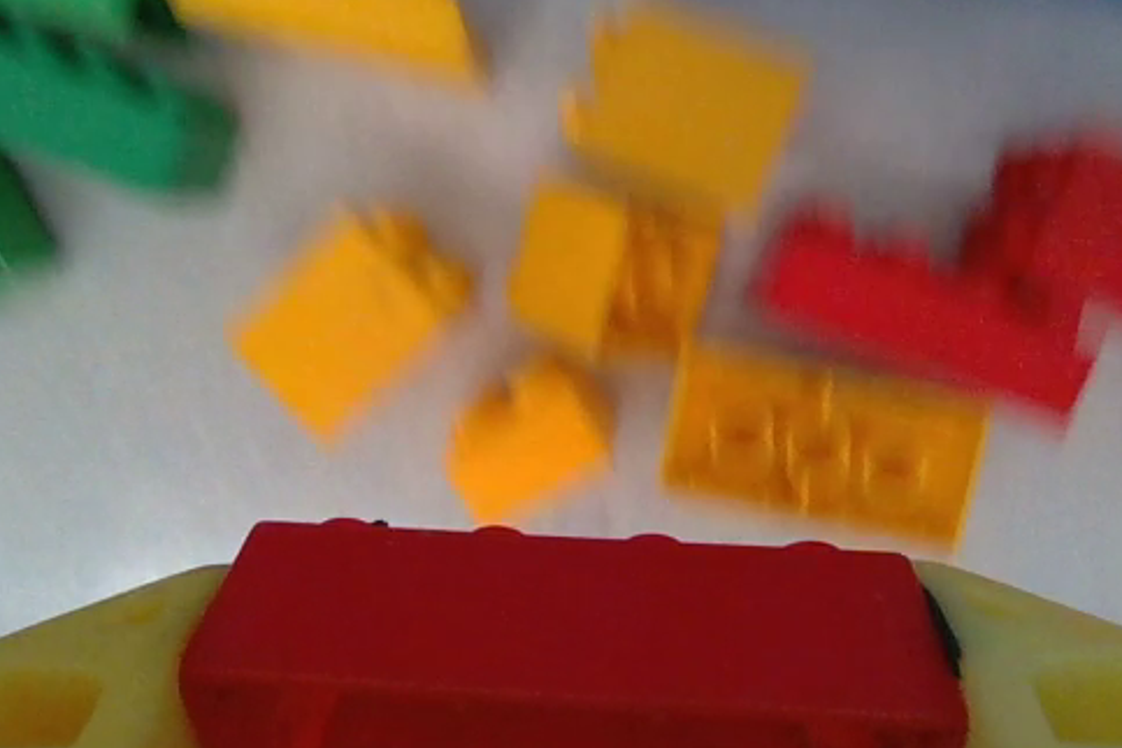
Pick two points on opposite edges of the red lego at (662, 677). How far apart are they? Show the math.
True size ≈ 6.0 cm
Edge pixels: (182, 677), (953, 677)
Apparent size = 953 − 182 = 771 px
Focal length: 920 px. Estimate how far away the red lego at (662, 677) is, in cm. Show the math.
Distance from the camera = focal length × true size / apparent size = 920 × 6.0 / 771 = 7.2 cm
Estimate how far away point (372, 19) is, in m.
0.182
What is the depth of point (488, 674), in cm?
6.6
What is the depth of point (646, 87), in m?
0.177
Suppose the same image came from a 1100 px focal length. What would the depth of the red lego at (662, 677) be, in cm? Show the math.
Distance from the camera = focal length × true size / apparent size = 1100 × 6.0 / 771 = 8.6 cm
